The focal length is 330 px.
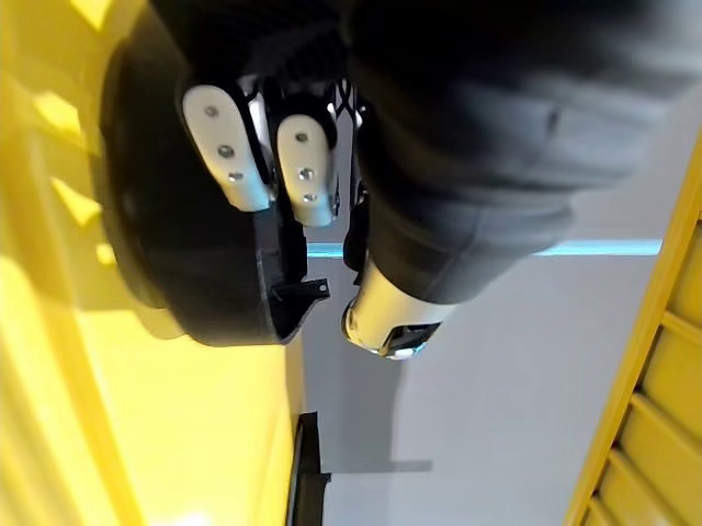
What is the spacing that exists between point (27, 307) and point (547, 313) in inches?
36.30

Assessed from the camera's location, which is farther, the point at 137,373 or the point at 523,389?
the point at 523,389

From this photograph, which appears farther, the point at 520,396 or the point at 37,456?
the point at 520,396

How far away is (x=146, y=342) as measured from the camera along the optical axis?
0.11 meters

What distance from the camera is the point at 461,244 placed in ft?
0.20

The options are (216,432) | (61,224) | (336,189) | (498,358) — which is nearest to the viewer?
(61,224)

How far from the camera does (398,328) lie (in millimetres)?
90

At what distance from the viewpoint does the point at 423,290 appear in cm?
7.4

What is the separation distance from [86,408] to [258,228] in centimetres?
6.3

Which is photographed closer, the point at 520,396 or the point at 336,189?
the point at 336,189

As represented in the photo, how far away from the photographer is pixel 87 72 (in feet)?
0.26

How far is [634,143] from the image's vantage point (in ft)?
0.16

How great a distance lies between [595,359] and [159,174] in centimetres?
104.6

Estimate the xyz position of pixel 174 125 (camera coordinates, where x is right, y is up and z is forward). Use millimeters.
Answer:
(-50, 39, 90)

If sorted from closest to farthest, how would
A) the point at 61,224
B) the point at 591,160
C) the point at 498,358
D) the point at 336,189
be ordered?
the point at 591,160 < the point at 61,224 < the point at 336,189 < the point at 498,358

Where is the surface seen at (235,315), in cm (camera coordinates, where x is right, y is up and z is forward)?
(-4.4, -1.6, 11.7)

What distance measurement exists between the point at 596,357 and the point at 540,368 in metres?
0.14

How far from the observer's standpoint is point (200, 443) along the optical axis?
0.15 metres

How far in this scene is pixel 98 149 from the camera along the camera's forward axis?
0.272 feet

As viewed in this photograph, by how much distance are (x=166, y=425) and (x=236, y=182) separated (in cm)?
8.9

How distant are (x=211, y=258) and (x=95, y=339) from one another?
3.5 centimetres

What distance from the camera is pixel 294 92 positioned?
0.08m

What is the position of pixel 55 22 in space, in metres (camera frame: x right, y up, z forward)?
(-0.061, 0.049, 0.065)
